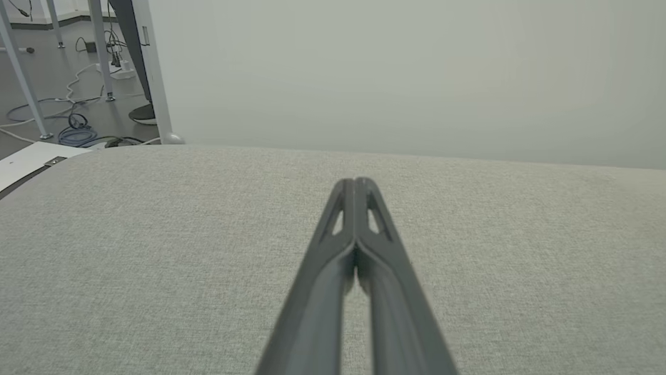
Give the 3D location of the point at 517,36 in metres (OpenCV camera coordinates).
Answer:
(0.322, -0.264, 0.576)

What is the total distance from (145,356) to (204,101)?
55.4 cm

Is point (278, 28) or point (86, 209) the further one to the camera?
point (278, 28)

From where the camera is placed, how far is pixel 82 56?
6.564 feet

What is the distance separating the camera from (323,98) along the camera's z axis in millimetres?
665

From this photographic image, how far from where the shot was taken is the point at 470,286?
277mm

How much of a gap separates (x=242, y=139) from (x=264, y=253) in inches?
18.88

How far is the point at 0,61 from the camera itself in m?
1.92

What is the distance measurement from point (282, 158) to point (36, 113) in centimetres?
120.9

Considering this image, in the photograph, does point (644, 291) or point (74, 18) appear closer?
point (644, 291)

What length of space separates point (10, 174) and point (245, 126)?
1.660 ft

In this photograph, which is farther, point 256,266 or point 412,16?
point 412,16

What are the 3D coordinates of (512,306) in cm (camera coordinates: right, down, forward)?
(13.7, 9.1, 26.4)

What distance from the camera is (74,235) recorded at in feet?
1.03

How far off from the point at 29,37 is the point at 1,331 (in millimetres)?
3087

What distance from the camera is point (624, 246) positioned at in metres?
0.33

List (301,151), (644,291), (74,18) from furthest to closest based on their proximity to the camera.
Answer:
1. (74,18)
2. (301,151)
3. (644,291)

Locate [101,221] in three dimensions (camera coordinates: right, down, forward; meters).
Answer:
(-0.219, 0.031, 0.331)

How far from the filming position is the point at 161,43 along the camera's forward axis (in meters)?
0.62

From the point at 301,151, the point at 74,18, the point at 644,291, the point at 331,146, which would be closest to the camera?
the point at 644,291

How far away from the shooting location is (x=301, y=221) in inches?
13.12

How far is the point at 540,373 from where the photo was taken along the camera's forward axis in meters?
0.23

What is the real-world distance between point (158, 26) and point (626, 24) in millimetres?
821
